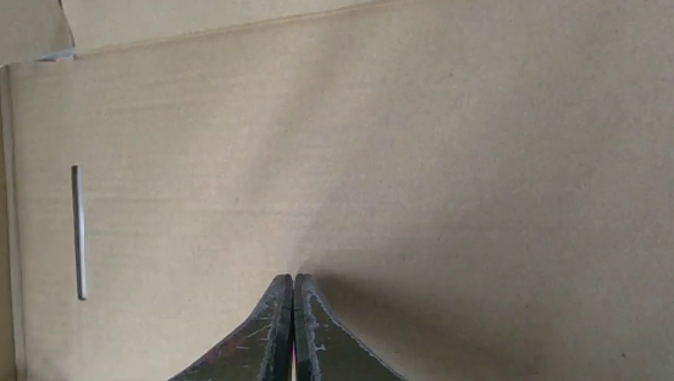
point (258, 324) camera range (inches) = 4.0
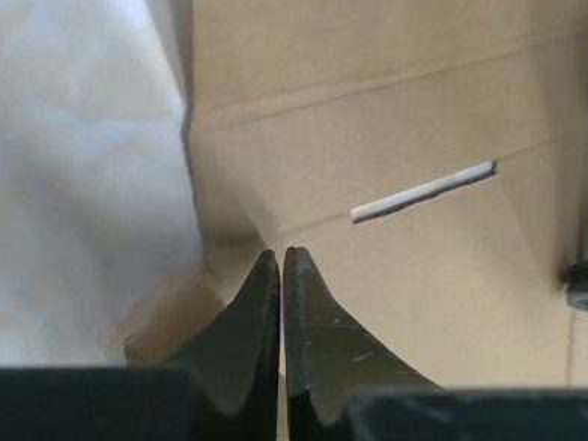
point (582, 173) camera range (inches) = 8.2
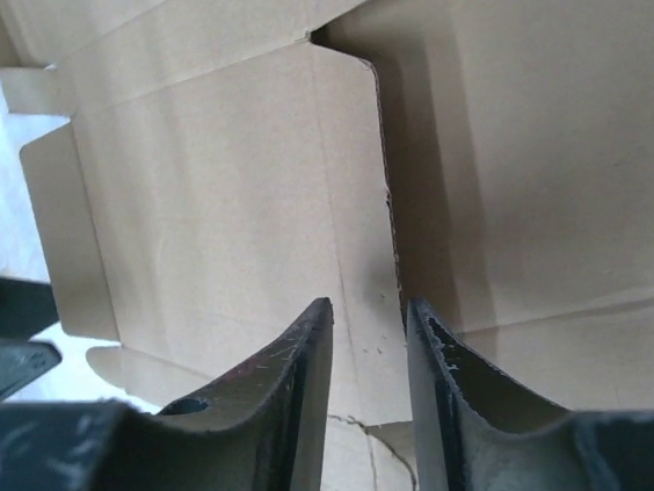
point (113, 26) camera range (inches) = 9.3
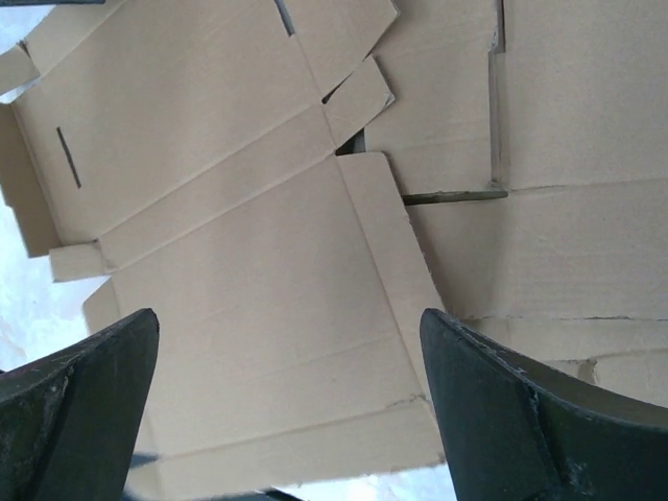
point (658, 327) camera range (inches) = 7.9
